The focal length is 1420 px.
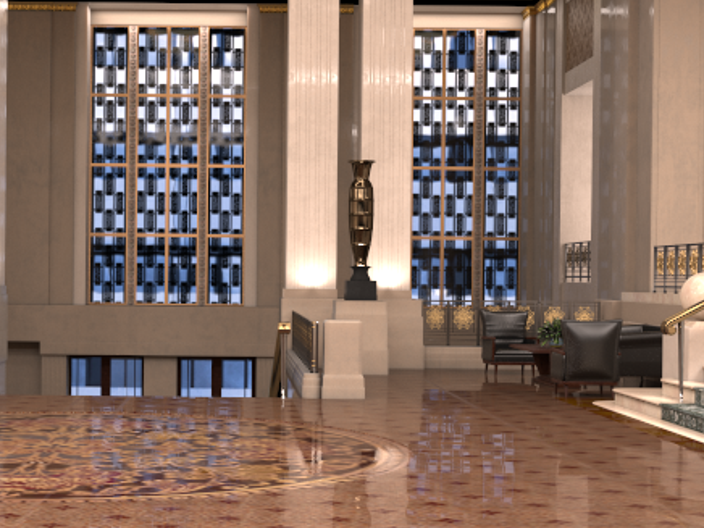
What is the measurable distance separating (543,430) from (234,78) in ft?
54.2

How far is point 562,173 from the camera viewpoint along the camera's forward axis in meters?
25.1

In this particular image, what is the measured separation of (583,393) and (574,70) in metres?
9.74

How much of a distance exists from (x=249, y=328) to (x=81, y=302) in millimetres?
3214

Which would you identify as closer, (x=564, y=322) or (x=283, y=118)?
(x=564, y=322)

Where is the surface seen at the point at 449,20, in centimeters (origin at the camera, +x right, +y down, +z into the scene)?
(184, -465, 2757)

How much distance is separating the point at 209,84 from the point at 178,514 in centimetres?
2049

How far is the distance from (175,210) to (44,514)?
65.9ft

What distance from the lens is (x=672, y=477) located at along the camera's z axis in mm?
9245

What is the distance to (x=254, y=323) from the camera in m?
26.3

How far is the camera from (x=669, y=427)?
12393 mm

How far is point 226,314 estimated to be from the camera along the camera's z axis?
1032 inches

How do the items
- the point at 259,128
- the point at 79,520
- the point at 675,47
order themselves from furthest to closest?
1. the point at 259,128
2. the point at 675,47
3. the point at 79,520

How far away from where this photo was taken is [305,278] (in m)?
20.0

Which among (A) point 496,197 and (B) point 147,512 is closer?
(B) point 147,512

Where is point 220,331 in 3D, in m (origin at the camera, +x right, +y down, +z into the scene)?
(-2.44, 1.26, 26.20)

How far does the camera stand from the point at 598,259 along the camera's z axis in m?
22.4

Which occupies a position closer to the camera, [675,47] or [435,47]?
[675,47]

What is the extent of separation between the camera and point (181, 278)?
27130mm

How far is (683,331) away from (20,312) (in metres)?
15.7

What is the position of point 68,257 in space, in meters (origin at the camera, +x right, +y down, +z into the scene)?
(-5.31, -0.12, 26.34)

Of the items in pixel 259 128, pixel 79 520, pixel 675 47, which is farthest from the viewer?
pixel 259 128

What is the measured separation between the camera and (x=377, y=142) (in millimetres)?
20067
